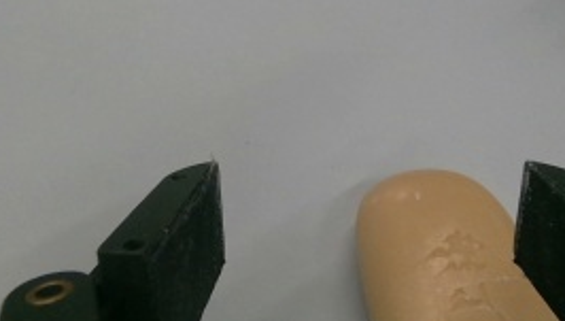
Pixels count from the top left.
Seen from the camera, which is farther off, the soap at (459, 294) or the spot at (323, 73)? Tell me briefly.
The spot at (323, 73) is deeper.
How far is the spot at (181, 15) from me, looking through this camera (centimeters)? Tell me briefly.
Roughly 23.6 centimeters.
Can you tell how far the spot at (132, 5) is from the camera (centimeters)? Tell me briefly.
Depth: 23.9 centimeters.
